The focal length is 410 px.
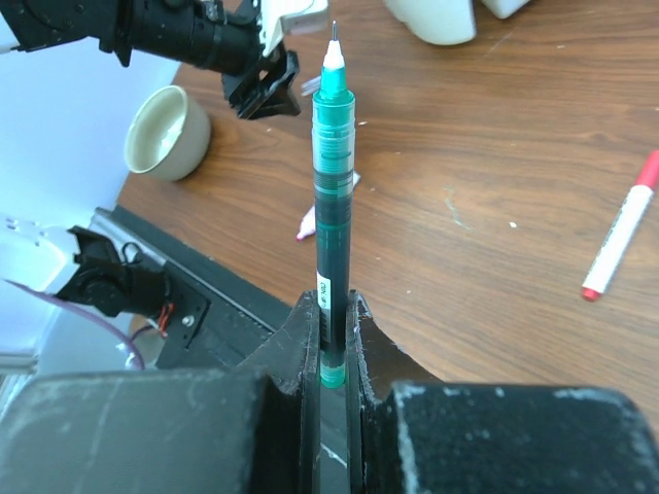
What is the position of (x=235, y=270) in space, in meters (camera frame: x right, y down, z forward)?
(-0.131, 0.021, 0.520)

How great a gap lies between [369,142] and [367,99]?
0.058m

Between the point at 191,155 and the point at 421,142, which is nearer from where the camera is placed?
the point at 421,142

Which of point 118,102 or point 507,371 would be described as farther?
point 118,102

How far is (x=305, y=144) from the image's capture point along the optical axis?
0.511m

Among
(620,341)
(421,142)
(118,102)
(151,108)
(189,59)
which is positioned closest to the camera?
(620,341)

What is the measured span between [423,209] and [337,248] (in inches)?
12.07

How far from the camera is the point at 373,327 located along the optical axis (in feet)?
0.355

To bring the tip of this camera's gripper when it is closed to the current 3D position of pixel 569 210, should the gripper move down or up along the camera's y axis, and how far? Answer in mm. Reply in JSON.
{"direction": "up", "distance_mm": 53}

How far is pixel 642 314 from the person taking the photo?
11.36 inches

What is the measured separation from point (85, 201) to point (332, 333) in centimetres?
76.3

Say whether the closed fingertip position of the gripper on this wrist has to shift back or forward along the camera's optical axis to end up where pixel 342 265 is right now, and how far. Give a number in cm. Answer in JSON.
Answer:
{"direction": "back", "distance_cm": 3.5}

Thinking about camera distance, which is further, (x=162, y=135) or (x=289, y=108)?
(x=162, y=135)

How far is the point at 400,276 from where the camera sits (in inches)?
15.63

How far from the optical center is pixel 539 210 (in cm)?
34.4

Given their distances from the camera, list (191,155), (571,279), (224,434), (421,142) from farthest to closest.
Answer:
1. (191,155)
2. (421,142)
3. (571,279)
4. (224,434)

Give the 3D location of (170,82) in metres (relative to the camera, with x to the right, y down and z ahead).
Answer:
(-0.317, -0.323, 0.760)

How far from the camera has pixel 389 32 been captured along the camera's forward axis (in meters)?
0.484

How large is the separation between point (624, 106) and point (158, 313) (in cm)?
56.7

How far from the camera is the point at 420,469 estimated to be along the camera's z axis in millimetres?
30

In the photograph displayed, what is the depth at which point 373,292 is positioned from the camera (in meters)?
0.407

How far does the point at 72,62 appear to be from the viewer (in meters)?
0.642

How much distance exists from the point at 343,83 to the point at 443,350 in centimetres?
31.2

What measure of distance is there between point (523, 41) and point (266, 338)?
1.337ft

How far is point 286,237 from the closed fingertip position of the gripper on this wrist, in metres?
0.346

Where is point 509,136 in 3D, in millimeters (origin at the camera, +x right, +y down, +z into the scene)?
(159, -109, 374)

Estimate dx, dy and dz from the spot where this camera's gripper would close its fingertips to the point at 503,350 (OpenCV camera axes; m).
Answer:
(0.137, 0.062, 0.182)
